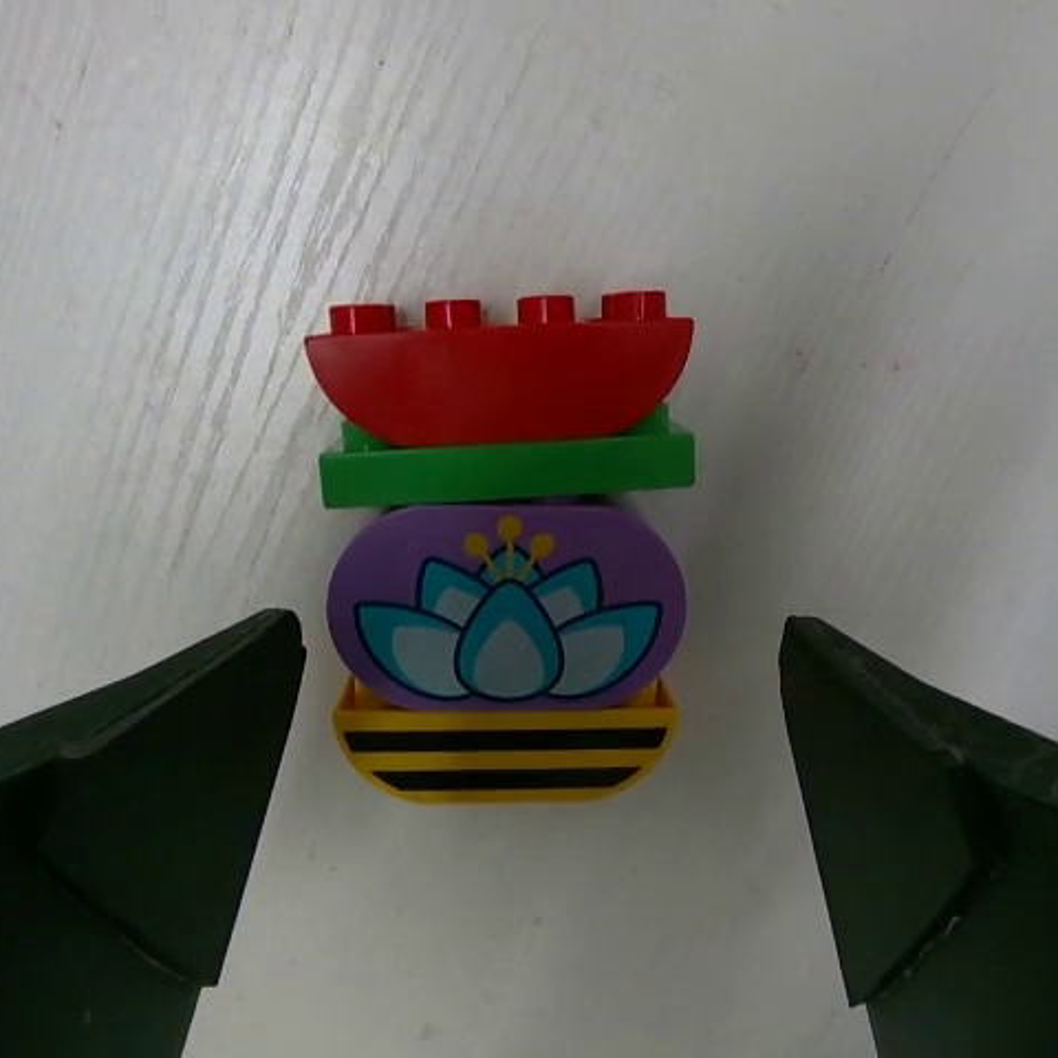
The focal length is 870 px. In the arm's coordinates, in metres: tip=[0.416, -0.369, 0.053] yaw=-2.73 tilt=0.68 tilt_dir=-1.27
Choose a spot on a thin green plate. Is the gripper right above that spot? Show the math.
Thin green plate: pixel (508, 468)
Going straight down, the gripper lands at: (535, 626)
Error right in the picture ≈ -0.005 m
Error up in the picture ≈ 0.028 m
Picture right, in the arm's axes = (cos(yaw), sin(yaw)) = (cos(-2.73), sin(-2.73)) = (-0.916, -0.400)
Picture up, in the arm's axes = (-sin(yaw), cos(yaw)) = (0.400, -0.916)
Move = error right * picture right + error up * picture up = -0.005 * (-0.916, -0.400) + 0.028 * (0.400, -0.916) = (0.016, -0.024) m
Target = tip + move = (0.416, -0.369) + (0.016, -0.024) = (0.432, -0.393) m
Distance to move = sqrt(0.016^2 + (-0.024)^2) = 0.029 m
Lined up (within 0.02 m)? 0.029 >= 0.02, so no
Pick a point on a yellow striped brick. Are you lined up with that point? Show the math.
Yellow striped brick: pixel (508, 754)
Going straight down, the gripper lands at: (535, 626)
Error right in the picture ≈ -0.005 m
Error up in the picture ≈ -0.025 m
Picture right, in the arm's axes = (cos(yaw), sin(yaw)) = (cos(-2.73), sin(-2.73)) = (-0.916, -0.400)
Picture up, in the arm's axes = (-sin(yaw), cos(yaw)) = (0.400, -0.916)
Move = error right * picture right + error up * picture up = -0.005 * (-0.916, -0.400) + (-0.025) * (0.400, -0.916) = (-0.005, 0.025) m
Target = tip + move = (0.416, -0.369) + (-0.005, 0.025) = (0.411, -0.344) m
Distance to move = sqrt((-0.005)^2 + 0.025^2) = 0.025 m
Lined up (within 0.02 m)? 0.025 >= 0.02, so no
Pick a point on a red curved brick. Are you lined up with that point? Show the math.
Red curved brick: pixel (499, 375)
Going straight down, the gripper lands at: (535, 626)
Error right in the picture ≈ -0.006 m
Error up in the picture ≈ 0.044 m
Picture right, in the arm's axes = (cos(yaw), sin(yaw)) = (cos(-2.73), sin(-2.73)) = (-0.916, -0.400)
Picture up, in the arm's axes = (-sin(yaw), cos(yaw)) = (0.400, -0.916)
Move = error right * picture right + error up * picture up = -0.006 * (-0.916, -0.400) + 0.044 * (0.400, -0.916) = (0.023, -0.038) m
Target = tip + move = (0.416, -0.369) + (0.023, -0.038) = (0.439, -0.407) m
Distance to move = sqrt(0.023^2 + (-0.038)^2) = 0.044 m
Lined up (within 0.02 m)? 0.044 >= 0.02, so no
